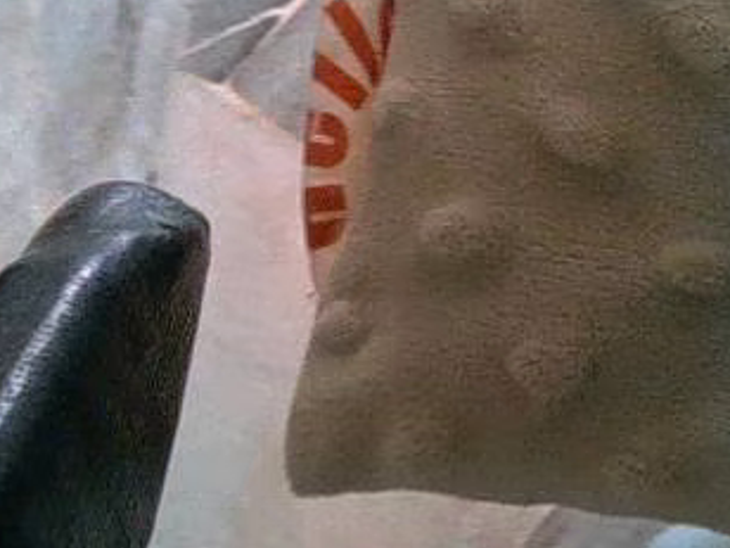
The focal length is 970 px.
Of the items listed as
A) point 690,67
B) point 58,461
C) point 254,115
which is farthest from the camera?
point 254,115

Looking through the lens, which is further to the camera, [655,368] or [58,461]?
[655,368]

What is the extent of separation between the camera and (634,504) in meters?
0.106

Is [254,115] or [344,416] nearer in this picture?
[344,416]

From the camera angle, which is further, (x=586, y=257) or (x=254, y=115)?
(x=254, y=115)

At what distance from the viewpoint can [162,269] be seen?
3.68 inches

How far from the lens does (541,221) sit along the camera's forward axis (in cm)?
10.0

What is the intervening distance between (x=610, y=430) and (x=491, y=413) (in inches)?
0.50

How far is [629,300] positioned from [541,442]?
0.061 ft

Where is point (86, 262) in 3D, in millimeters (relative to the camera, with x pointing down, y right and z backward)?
(-1, -23, -83)

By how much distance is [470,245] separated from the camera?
0.336 ft

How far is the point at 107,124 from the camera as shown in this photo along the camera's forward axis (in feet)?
2.071

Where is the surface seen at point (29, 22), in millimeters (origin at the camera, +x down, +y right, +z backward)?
(-176, -233, -684)

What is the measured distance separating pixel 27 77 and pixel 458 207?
2.045 feet

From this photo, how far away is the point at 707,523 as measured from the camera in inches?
4.05

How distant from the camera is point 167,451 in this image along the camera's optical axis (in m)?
0.103

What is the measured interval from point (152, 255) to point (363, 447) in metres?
0.040

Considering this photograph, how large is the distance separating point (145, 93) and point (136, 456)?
1.887 feet

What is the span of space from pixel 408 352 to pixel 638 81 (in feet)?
0.126

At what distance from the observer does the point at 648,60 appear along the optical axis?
92 millimetres

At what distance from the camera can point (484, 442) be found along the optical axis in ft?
0.351

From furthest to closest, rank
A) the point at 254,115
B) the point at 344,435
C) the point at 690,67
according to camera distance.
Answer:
1. the point at 254,115
2. the point at 344,435
3. the point at 690,67

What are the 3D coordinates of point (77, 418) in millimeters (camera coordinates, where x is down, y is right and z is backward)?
(10, -20, -70)
